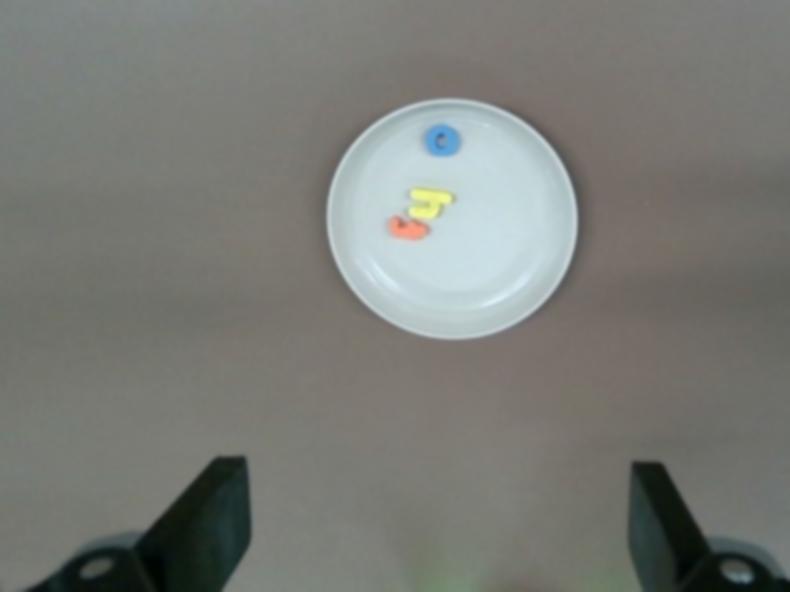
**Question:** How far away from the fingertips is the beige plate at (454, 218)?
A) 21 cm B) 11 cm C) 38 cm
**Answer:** C)

